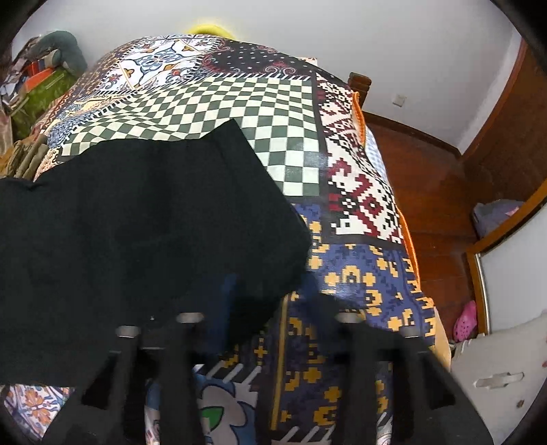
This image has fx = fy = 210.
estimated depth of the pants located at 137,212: 5.0 in
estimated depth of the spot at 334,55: 34.2 in
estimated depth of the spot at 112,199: 4.8 in
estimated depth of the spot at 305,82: 9.5 in
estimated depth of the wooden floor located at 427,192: 38.6 in
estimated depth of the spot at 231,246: 5.1 in
